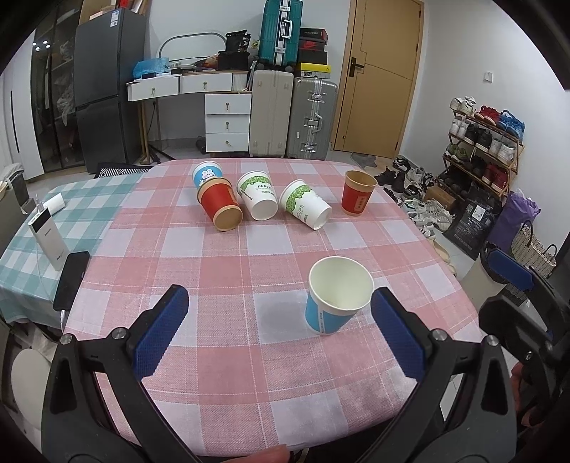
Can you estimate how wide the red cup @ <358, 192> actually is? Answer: About 6.4 centimetres.
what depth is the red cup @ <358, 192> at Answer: That's 44.6 centimetres.
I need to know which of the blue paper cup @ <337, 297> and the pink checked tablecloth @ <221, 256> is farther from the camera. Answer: The pink checked tablecloth lies farther out.
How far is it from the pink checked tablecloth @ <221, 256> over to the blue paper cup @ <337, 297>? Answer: They're about 19.6 centimetres apart.
